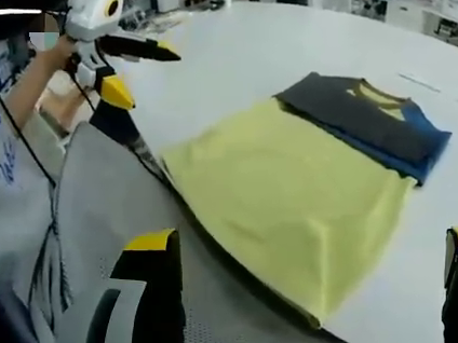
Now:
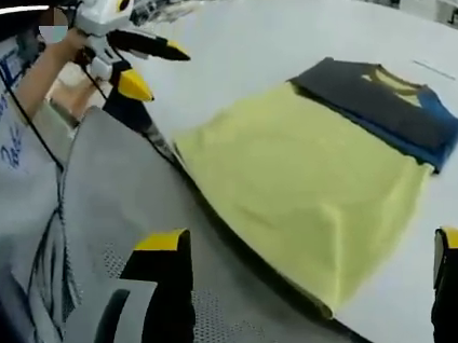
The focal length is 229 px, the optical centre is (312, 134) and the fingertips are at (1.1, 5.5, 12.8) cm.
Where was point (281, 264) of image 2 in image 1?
[269, 278]
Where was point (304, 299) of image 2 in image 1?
[292, 310]
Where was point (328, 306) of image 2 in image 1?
[316, 317]
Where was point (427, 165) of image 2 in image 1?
[409, 178]
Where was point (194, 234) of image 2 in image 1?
[184, 247]
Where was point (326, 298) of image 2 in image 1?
[313, 310]
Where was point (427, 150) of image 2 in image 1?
[409, 163]
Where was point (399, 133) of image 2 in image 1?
[382, 147]
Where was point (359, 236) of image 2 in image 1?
[344, 250]
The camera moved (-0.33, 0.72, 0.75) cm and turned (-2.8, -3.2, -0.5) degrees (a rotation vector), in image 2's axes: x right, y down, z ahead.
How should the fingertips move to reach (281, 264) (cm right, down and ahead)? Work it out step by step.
Match in image 1: (269, 278)
Lens distortion: too large to triangulate
Depth ≈ 20.8 cm
Right of the camera ≈ -3.2 cm
Down from the camera ≈ 13.5 cm
From the fingertips = (right, down, depth) - fingertips = (-3.2, 13.5, 20.8) - (1.1, 5.5, 12.8) = (-4.3, 8.0, 8.0) cm
Between the fingers? no
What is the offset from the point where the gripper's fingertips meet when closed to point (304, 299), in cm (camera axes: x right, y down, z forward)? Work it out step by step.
Match in image 1: (292, 310)
Lens distortion: too large to triangulate
Depth ≈ 18.7 cm
Right of the camera ≈ -0.9 cm
Down from the camera ≈ 16.6 cm
From the fingertips = (right, down, depth) - fingertips = (-0.9, 16.6, 18.7) - (1.1, 5.5, 12.8) = (-2.0, 11.1, 5.9) cm
Between the fingers? no
